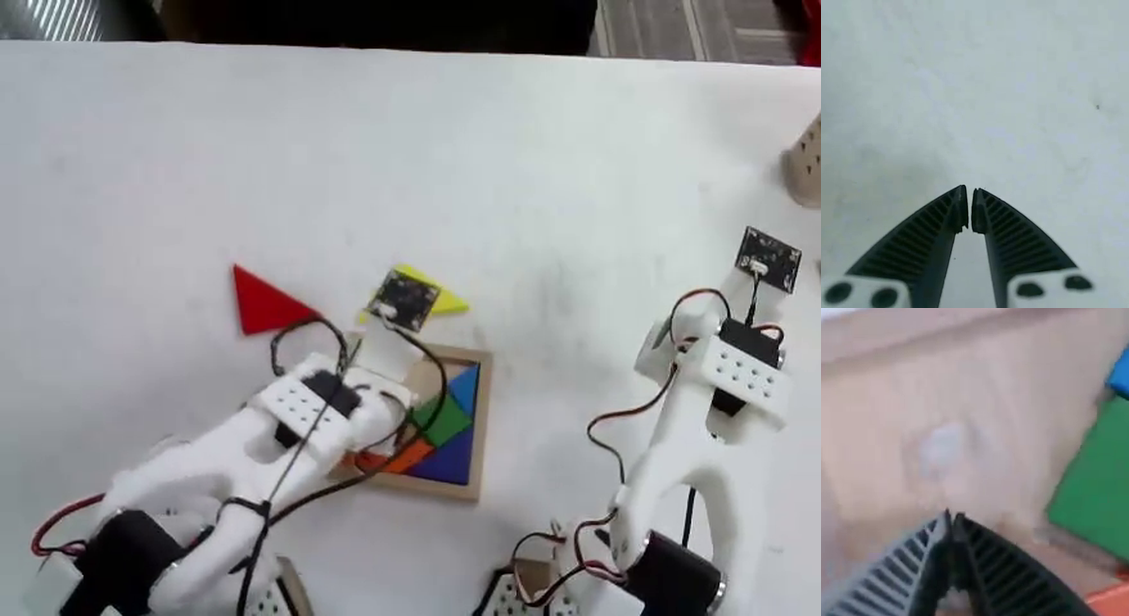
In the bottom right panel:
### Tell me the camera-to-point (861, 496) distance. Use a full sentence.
Measured from the camera, point (861, 496) is 12 cm away.

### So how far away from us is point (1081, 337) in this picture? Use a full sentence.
Relative to the camera, point (1081, 337) sits at a depth of 12 cm.

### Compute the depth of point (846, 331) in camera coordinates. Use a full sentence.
Measured from the camera, point (846, 331) is 11 cm away.

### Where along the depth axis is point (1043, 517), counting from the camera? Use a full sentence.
From the lens, point (1043, 517) is about 12 cm away.

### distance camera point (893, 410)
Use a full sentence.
The distance between the lens and point (893, 410) is 12 cm.

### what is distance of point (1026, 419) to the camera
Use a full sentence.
The estimated depth of point (1026, 419) from the camera is 12 cm.

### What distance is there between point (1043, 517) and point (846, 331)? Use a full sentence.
The distance separating point (1043, 517) and point (846, 331) is roughly 7 cm.

